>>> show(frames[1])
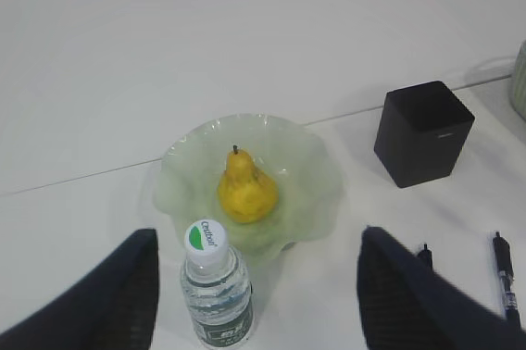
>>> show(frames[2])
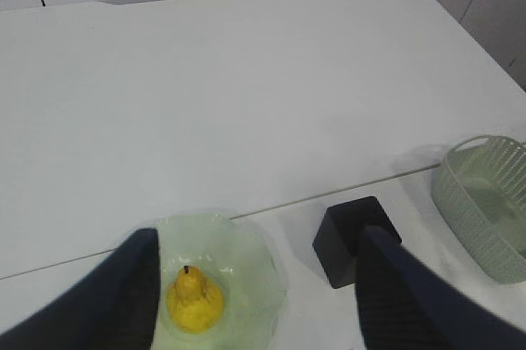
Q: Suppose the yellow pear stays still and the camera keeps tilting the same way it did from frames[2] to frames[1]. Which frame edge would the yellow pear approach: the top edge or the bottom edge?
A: The top edge
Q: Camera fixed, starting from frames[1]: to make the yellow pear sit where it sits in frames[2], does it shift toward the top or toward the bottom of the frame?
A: Toward the bottom
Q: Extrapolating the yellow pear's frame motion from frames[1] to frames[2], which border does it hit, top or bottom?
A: Bottom
